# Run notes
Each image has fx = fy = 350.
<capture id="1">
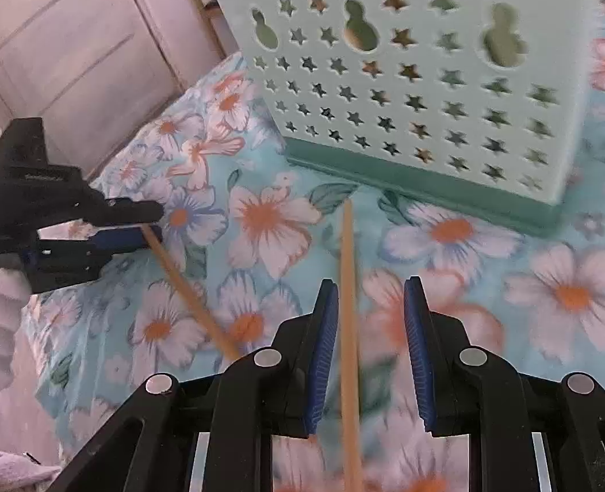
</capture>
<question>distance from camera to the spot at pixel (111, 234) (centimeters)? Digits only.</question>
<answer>23.6</answer>
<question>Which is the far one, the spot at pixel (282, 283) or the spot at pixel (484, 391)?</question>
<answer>spot at pixel (282, 283)</answer>
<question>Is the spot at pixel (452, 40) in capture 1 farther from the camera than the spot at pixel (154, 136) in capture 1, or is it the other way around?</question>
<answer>spot at pixel (154, 136) in capture 1</answer>
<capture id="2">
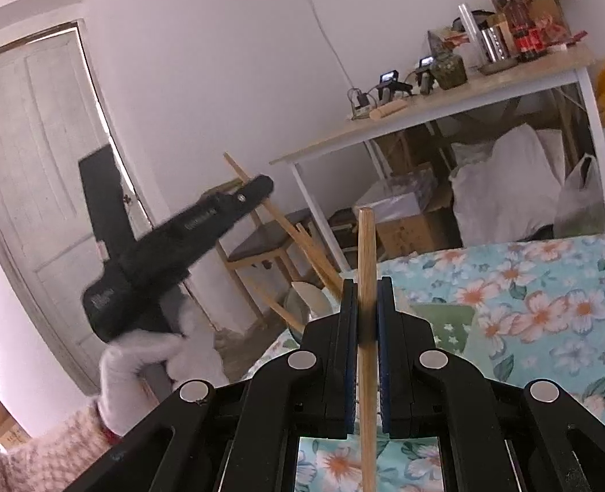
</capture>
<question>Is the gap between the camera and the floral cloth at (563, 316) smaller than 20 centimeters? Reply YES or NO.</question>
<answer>NO</answer>
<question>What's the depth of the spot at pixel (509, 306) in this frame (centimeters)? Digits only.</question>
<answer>35.9</answer>
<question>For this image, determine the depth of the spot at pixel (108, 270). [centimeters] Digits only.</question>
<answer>18.7</answer>
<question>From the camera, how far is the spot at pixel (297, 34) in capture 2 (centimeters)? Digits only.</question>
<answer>217.1</answer>
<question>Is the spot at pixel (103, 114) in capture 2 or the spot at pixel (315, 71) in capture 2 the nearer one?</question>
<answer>spot at pixel (103, 114) in capture 2</answer>
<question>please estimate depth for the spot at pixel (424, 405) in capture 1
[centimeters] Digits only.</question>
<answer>7.5</answer>
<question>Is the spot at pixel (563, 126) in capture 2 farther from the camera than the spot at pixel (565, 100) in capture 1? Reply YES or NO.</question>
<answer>YES</answer>
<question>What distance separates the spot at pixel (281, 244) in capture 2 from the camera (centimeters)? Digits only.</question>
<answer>146.3</answer>
